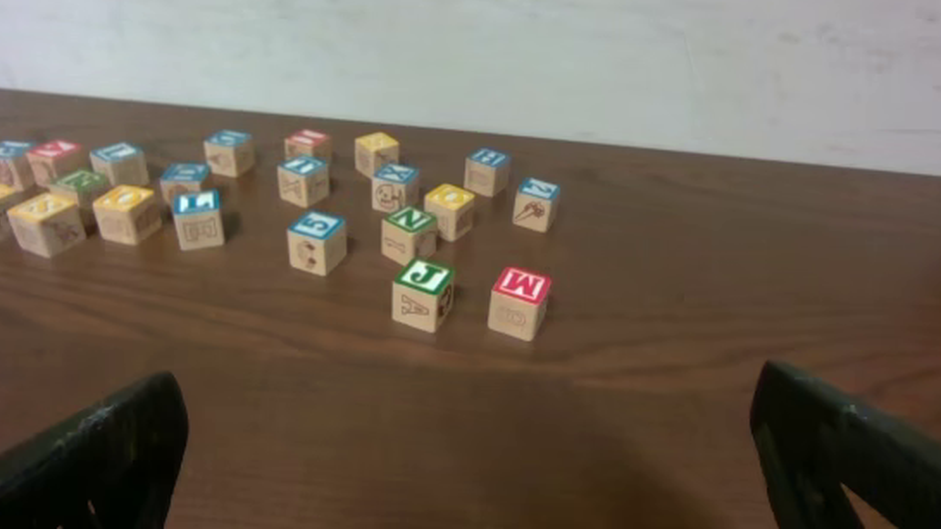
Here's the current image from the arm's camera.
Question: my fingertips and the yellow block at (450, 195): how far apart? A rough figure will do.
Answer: Around 34cm

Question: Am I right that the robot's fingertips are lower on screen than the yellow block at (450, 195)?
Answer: Yes

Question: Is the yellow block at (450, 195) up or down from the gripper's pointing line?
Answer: Down

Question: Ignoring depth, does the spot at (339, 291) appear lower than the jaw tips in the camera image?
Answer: No

